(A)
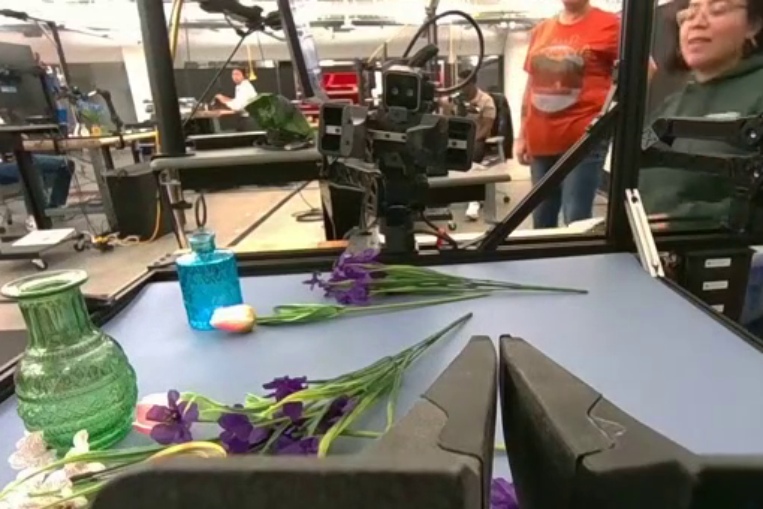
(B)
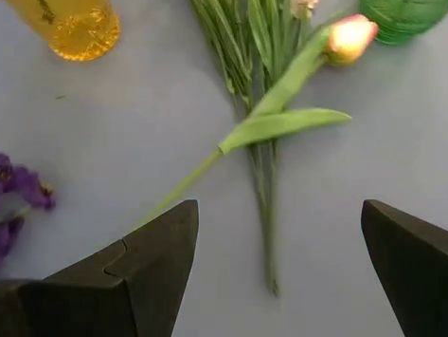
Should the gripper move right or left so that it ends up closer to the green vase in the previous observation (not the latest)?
left

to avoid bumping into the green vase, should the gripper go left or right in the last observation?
left

